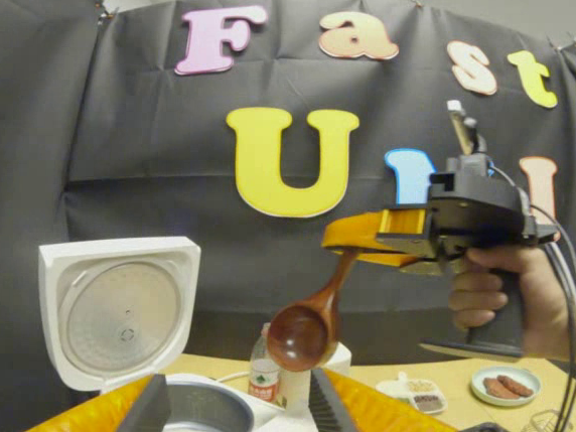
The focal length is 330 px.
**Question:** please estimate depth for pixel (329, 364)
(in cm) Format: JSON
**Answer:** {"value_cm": 60.6}

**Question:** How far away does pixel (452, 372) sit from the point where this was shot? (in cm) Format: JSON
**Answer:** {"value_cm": 79.2}

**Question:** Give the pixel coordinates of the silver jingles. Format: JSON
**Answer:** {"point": null}

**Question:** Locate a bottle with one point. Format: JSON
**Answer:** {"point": [263, 370]}

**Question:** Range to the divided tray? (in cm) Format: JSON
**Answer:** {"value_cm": 66.5}

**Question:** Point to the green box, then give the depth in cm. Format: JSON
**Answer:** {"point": null, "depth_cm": null}

